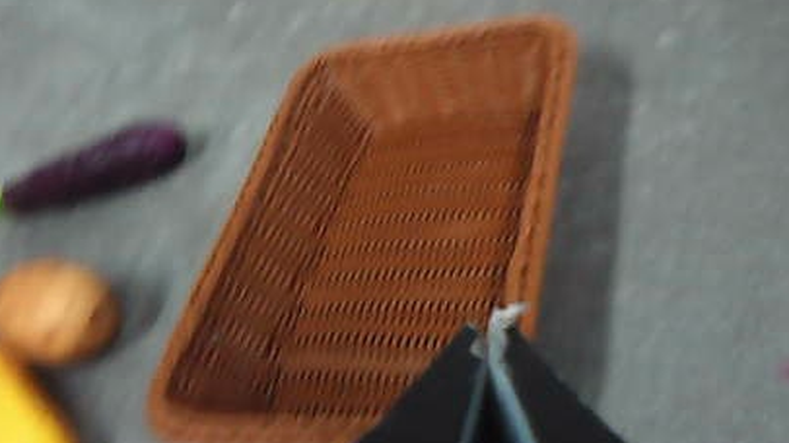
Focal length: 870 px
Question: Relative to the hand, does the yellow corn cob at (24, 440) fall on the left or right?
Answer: From what I can see, left.

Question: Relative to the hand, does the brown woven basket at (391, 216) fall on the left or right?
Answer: From what I can see, left.

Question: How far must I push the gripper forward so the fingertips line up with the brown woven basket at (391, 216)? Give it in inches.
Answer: 14.9 inches.

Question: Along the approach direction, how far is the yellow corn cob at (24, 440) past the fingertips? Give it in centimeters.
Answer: Estimated 27.7 centimeters.

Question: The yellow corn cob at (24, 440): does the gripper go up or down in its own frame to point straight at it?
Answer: In gripper coordinates, the vertical direction toward the yellow corn cob at (24, 440) is down.

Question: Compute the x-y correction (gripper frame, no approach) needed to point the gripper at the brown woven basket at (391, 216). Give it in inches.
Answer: The gripper should go 2.6 inches to the left and 5.8 inches down.

